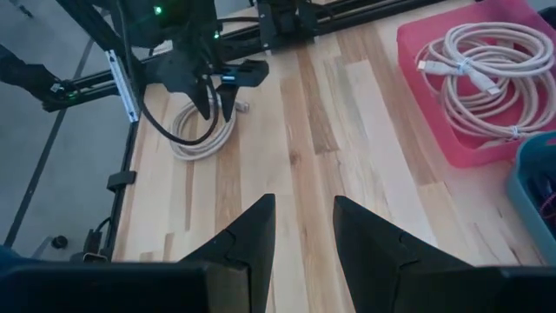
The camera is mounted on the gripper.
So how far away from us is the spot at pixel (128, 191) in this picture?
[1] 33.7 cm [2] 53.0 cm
[2] 53.0 cm
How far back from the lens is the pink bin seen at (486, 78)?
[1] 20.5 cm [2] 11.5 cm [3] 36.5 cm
[3] 36.5 cm
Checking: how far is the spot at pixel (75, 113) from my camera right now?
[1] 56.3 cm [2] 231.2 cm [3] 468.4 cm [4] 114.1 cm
[2] 231.2 cm
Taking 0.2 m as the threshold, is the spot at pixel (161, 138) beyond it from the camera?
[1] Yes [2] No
[1] Yes
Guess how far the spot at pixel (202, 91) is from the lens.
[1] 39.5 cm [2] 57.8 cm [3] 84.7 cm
[1] 39.5 cm
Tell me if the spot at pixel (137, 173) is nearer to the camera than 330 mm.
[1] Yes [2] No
[2] No
